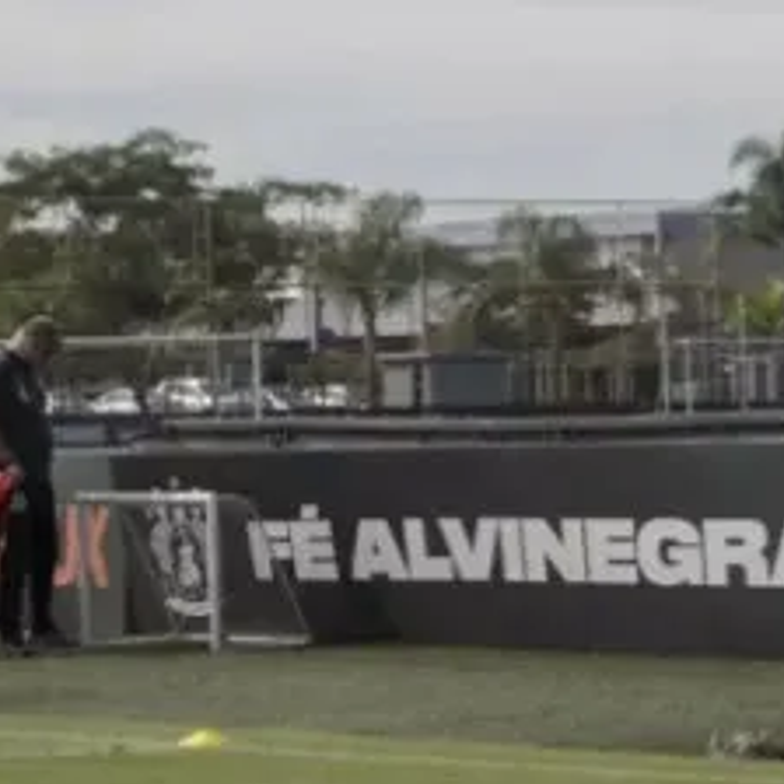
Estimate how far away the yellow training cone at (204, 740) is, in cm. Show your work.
Endpoints: (177, 740), (225, 738)
Real size ≈ 20.3 cm
Size in pixels = sqrt((225 - 177)^2 + (740 - 738)^2) = 48 px
Focal length ≈ 3600 px
Distance from the camera = focal length * real size / size in pixels = 3600 * 20.3 / 48 = 1522.5 cm
